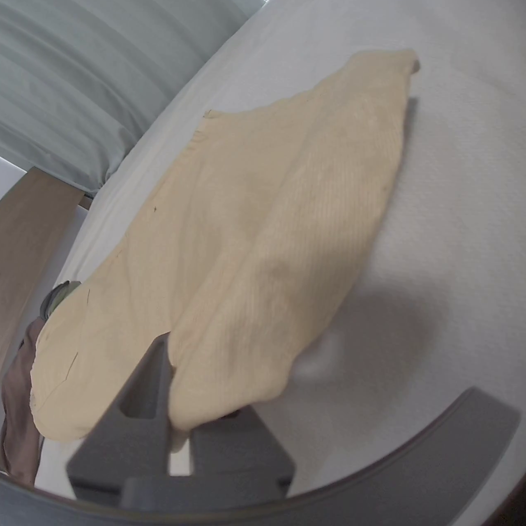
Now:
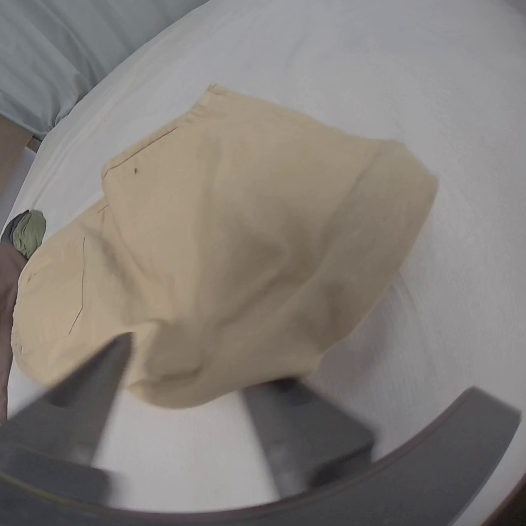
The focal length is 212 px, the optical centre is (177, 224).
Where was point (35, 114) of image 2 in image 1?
[85, 172]
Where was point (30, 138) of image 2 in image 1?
[82, 197]
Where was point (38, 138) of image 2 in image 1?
[90, 196]
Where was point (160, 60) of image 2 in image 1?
[204, 92]
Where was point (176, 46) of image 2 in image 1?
[220, 72]
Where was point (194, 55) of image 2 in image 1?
[247, 69]
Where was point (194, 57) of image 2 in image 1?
[249, 71]
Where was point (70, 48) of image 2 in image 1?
[110, 103]
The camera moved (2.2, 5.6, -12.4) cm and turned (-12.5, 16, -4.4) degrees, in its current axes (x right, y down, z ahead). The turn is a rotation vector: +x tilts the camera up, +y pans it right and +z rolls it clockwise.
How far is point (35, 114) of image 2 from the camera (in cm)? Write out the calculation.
Match in image 1: (85, 172)
Lens distortion: too large to triangulate
Estimated depth: about 106.5 cm
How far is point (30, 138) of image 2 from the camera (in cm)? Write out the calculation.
Match in image 1: (82, 197)
Lens distortion: too large to triangulate
Estimated depth: about 113.0 cm
